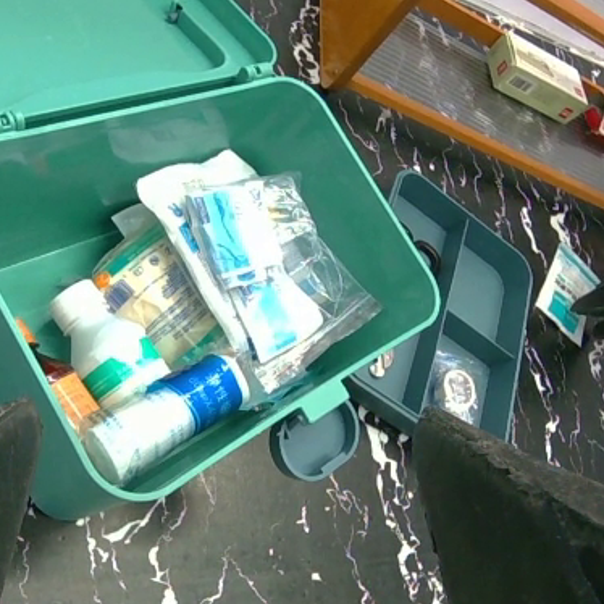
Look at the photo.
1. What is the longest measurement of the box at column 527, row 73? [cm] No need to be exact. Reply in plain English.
My estimate is 13 centimetres.
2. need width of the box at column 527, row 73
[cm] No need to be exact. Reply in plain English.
Looks like 6 centimetres.
